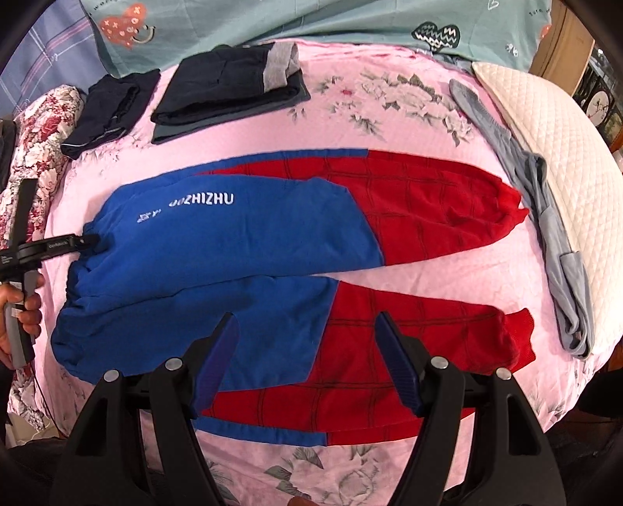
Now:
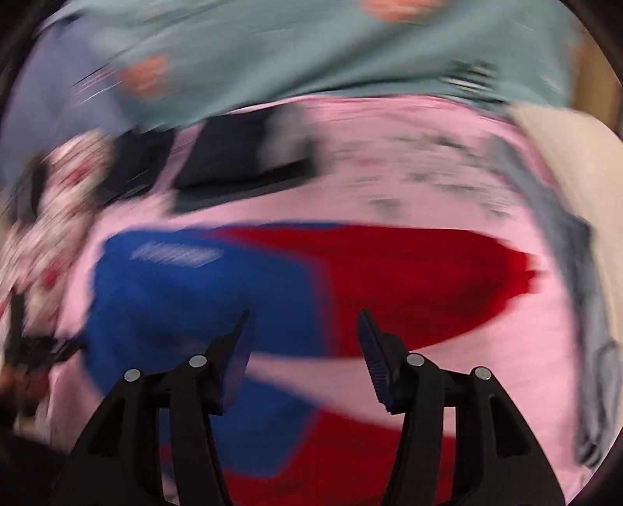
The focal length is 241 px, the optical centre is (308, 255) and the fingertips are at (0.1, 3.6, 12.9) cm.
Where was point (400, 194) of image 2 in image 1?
[377, 120]
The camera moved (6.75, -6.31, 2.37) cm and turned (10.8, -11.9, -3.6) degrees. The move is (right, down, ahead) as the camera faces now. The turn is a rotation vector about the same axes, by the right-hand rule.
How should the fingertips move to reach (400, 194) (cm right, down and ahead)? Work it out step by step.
In image 1: (377, 120)
Lens distortion: too large to triangulate
Depth by eye ≈ 29.4 cm
Right of the camera ≈ 12.2 cm
Down from the camera ≈ -8.0 cm
From the fingertips = (right, down, depth) - fingertips = (12.2, -8.0, 29.4) - (0.1, 3.6, 12.9) = (12.1, -11.6, 16.5) cm
Between the fingers? no
